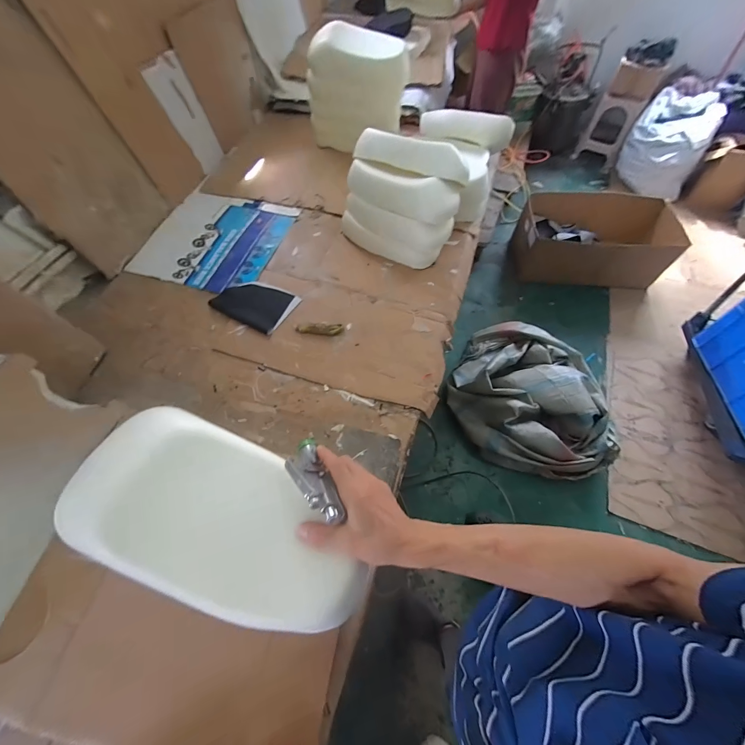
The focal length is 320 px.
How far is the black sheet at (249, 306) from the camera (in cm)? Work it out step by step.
Edge pixels: (209, 304), (300, 301)
Real size ≈ 29.9 cm
Apparent size = sqrt((300 - 209)^2 + (304 - 301)^2) = 91 px
Depth = focal length * real size / apparent size = 320 * 29.9 / 91 = 105.1 cm
